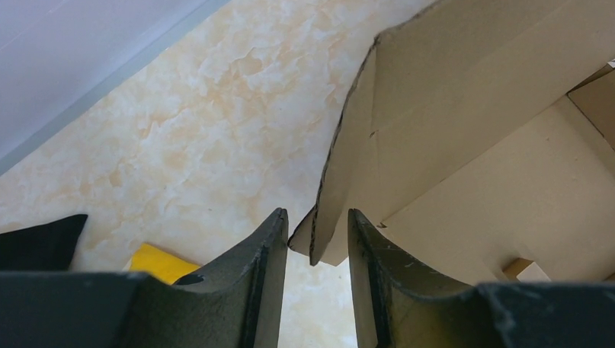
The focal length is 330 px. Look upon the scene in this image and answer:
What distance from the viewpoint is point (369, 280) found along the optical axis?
8.5cm

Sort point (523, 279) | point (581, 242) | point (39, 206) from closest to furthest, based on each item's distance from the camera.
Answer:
point (523, 279)
point (581, 242)
point (39, 206)

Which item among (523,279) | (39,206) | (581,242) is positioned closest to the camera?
(523,279)

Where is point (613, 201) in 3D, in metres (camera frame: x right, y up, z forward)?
(0.320, -0.029, 0.331)

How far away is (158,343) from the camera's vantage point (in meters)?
0.038

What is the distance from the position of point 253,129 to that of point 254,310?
31.6cm

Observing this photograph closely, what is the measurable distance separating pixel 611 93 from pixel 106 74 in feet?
1.759

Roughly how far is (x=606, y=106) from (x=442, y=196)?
180 millimetres

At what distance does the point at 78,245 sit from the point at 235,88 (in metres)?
0.252

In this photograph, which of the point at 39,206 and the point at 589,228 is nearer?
the point at 589,228

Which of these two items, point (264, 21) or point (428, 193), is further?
point (264, 21)

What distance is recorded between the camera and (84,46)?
348 millimetres

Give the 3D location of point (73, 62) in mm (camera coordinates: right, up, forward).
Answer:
(-249, 118, 355)

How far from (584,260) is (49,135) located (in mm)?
611

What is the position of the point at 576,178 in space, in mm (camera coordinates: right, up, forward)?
(285, -5, 337)

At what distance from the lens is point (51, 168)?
39.0 centimetres

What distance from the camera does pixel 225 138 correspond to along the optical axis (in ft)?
1.233

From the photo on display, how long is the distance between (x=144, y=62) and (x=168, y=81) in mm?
39

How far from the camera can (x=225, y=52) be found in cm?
38.8

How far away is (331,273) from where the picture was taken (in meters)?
0.349

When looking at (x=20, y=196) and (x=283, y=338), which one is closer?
(x=283, y=338)

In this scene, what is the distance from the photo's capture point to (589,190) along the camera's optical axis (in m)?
0.334

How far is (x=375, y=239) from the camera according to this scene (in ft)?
0.347
